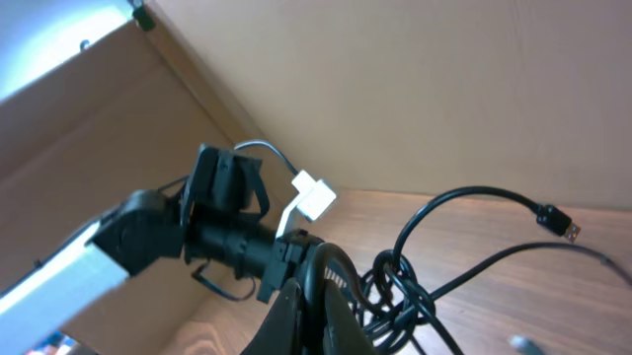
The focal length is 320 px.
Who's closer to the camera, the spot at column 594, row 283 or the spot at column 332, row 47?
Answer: the spot at column 594, row 283
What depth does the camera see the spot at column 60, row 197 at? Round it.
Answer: 81cm
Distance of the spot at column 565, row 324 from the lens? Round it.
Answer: 43cm
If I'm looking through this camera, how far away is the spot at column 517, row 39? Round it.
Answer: 43cm
